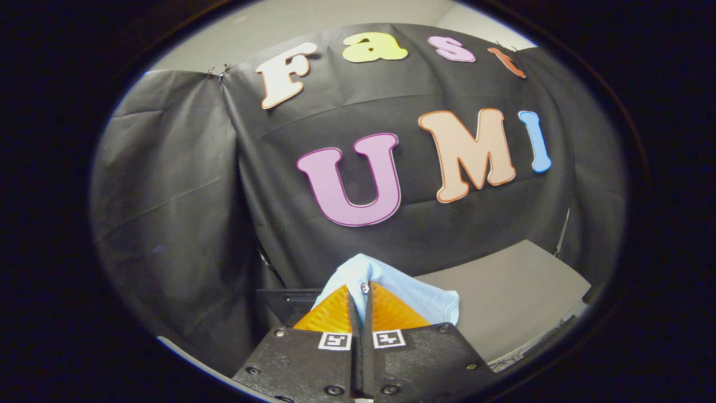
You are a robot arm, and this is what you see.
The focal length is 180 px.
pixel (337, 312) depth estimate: 3.6 inches
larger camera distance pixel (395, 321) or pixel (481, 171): Pixel (481, 171)
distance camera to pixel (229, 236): 18.3 inches
